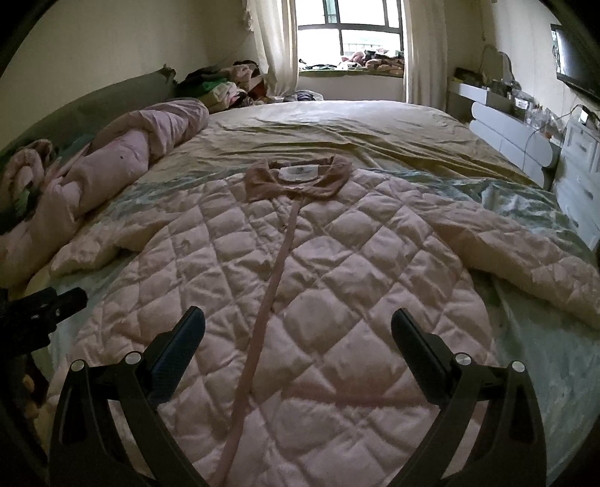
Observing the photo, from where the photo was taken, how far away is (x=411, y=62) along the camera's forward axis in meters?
1.632

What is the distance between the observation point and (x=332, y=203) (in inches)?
15.31

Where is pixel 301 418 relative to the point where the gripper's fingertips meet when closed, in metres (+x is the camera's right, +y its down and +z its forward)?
(0.002, 0.106, 0.022)

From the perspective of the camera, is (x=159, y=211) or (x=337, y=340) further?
(x=159, y=211)

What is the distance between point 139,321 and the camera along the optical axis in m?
0.234

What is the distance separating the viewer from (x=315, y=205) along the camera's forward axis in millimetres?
393

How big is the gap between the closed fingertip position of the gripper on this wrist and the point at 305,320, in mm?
109

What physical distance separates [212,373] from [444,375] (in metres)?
0.202

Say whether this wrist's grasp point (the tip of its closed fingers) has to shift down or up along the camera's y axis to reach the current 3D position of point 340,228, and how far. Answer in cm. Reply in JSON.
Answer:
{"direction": "up", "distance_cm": 6.2}

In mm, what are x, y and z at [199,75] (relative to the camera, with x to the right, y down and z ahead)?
(-839, -1452, 1427)

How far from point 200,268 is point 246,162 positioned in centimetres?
43.6

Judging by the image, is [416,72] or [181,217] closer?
[181,217]

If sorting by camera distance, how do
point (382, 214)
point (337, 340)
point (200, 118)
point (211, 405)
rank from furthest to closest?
point (200, 118) > point (382, 214) > point (337, 340) > point (211, 405)

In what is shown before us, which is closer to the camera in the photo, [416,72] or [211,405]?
[211,405]

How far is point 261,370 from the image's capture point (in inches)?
7.51

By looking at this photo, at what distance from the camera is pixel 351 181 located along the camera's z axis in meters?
0.432

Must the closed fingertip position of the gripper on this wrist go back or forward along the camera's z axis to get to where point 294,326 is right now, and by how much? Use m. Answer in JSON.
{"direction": "forward", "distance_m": 0.097}

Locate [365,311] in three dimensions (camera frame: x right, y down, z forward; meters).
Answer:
(0.070, 0.070, 0.229)

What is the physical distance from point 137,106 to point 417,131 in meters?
1.861

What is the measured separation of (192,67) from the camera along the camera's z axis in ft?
6.007

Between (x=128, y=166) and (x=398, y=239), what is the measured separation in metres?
0.938

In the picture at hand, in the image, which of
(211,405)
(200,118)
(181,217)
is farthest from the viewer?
(200,118)

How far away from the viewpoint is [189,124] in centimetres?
98.8

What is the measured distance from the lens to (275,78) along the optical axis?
198.1 centimetres

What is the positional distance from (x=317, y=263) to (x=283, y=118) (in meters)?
0.986

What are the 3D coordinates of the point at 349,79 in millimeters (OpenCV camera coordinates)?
(584, -1905, 2081)

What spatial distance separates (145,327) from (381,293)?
0.288 m
